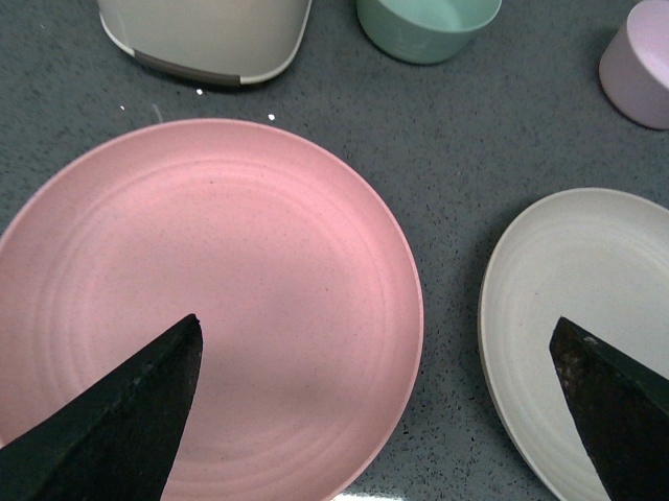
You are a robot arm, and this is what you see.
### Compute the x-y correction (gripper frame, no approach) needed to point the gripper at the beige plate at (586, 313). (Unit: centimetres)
Right: 16.2 cm / down: 10.7 cm

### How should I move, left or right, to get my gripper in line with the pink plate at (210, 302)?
Left

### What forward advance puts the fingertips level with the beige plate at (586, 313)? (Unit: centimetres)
14.5 cm

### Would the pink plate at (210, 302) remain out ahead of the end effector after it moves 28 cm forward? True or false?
False

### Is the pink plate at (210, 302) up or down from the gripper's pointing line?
Down

